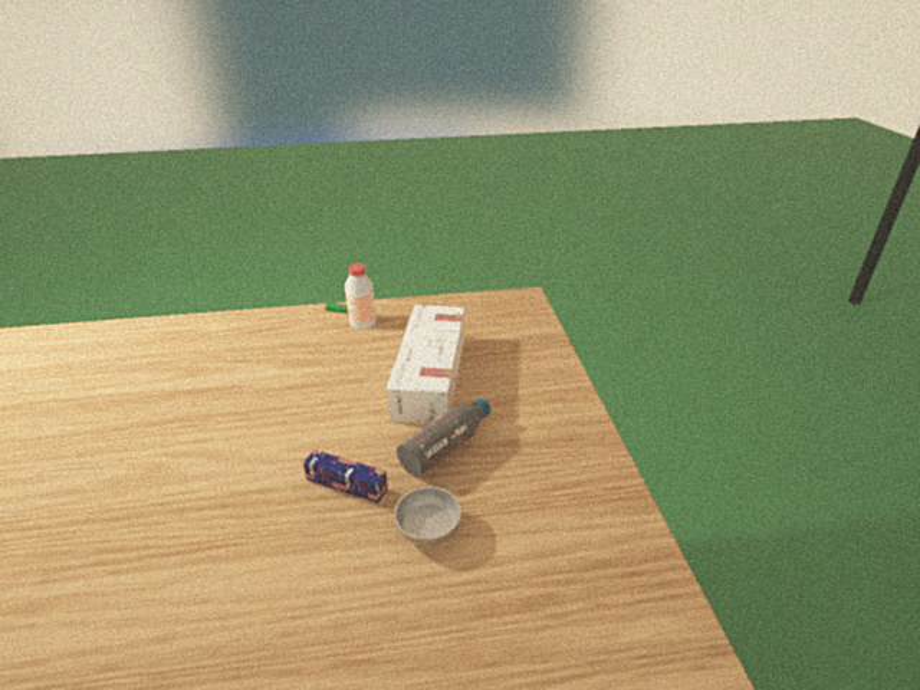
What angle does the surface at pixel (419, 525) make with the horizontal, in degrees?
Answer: Roughly 0 degrees
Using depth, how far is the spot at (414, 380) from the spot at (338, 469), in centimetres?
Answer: Roughly 19.4cm
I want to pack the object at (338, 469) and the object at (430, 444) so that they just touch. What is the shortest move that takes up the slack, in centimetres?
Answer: Roughly 4.0cm
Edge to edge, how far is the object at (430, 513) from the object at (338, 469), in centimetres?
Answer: Roughly 3.8cm
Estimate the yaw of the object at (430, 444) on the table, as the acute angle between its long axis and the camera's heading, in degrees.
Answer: Roughly 43 degrees
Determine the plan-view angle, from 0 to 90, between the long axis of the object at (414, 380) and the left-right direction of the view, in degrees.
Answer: Roughly 84 degrees
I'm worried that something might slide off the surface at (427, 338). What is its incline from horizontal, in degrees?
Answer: Roughly 0 degrees
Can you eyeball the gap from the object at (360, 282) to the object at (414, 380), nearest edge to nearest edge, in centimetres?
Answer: Roughly 9.6cm
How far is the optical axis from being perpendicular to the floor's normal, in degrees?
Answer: Roughly 34 degrees
